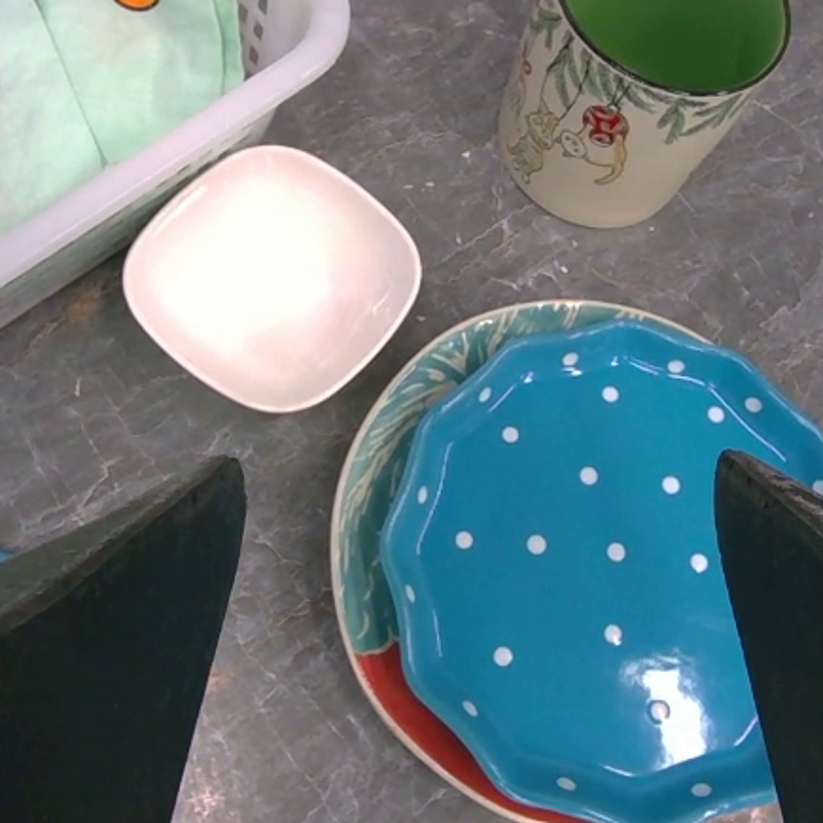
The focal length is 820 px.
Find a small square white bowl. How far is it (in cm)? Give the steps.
Position in the image: (275, 265)
Endpoints: (191, 372), (354, 182)
Span in pixels = sqrt((354 - 191)**2 + (372 - 182)**2) = 250 px
Actual span ~ 10.2 cm
Depth = focal length * actual span / span in pixels = 820 * 10.2 / 250 = 33.5 cm
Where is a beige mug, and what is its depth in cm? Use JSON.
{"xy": [659, 23], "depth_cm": 38.4}
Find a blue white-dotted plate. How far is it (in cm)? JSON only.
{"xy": [570, 644], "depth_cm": 31.8}
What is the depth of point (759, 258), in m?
0.43
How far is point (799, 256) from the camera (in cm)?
43.1
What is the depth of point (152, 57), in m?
0.34
